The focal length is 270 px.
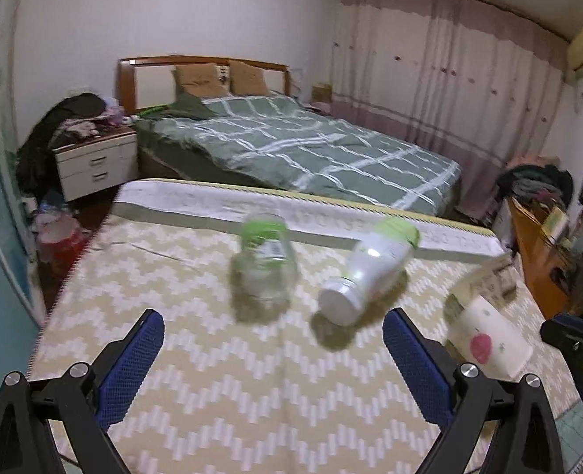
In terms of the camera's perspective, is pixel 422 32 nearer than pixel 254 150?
No

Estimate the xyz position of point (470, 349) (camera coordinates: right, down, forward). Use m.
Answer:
(0.161, 0.098, 0.187)

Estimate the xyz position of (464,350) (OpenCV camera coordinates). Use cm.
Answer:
(15.8, 10.0, 19.1)

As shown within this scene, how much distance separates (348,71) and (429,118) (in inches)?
46.43

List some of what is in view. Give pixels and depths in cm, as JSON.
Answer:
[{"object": "zigzag-patterned mat", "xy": [228, 389], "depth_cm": 16.3}]

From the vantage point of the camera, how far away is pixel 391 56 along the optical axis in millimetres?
2496

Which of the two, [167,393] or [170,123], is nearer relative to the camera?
[167,393]

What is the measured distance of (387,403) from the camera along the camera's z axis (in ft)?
0.556

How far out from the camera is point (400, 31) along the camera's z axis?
7.435ft

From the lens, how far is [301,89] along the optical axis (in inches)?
121.39

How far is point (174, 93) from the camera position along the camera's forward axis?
1857mm

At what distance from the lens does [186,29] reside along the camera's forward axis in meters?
1.682

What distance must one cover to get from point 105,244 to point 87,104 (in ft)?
5.675

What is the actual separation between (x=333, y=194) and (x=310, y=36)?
297.2 cm

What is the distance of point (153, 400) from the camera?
5.53 inches

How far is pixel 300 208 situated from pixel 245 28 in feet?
8.837

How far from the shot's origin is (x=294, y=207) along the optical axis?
356 millimetres

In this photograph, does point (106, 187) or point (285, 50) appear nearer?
point (106, 187)
